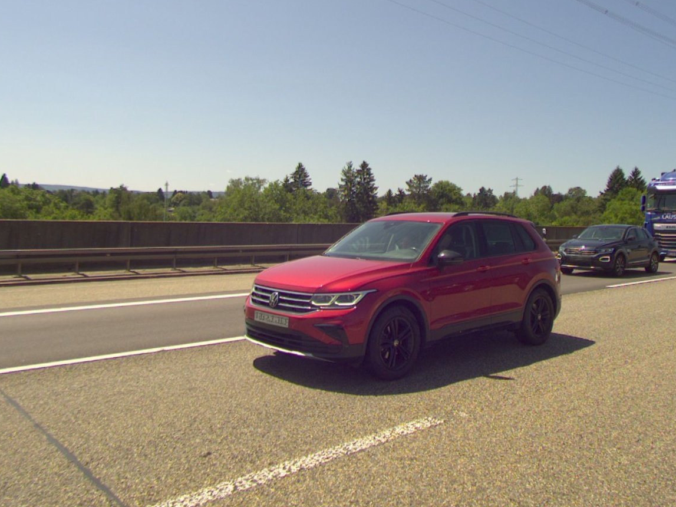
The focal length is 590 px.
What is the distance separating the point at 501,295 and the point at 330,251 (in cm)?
209

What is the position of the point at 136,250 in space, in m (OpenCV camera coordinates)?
(-5.35, -0.07, 15.39)

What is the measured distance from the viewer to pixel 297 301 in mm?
5978

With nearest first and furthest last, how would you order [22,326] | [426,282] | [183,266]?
[426,282] < [22,326] < [183,266]

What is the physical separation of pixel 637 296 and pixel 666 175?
15.5 meters

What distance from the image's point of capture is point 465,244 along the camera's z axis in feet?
23.0

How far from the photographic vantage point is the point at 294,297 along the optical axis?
581cm

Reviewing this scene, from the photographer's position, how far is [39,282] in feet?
44.0

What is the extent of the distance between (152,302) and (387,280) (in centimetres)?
630

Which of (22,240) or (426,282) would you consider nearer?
(426,282)

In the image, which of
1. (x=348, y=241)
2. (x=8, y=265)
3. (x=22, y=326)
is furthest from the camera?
(x=8, y=265)

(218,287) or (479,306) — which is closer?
(479,306)

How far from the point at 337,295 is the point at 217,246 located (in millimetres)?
11870

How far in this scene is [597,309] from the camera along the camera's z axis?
34.5 ft

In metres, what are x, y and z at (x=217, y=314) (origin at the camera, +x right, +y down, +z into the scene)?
(-1.93, 0.93, 9.34)

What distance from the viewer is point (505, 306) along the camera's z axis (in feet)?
22.5

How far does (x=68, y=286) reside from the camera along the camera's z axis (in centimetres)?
1311

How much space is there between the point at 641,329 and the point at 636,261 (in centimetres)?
1042

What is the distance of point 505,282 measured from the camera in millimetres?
6851

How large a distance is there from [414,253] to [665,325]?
442cm

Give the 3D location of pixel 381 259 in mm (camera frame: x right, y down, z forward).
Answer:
(446, 52, 6131)

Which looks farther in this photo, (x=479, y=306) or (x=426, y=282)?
(x=479, y=306)

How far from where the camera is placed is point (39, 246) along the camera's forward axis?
1493cm
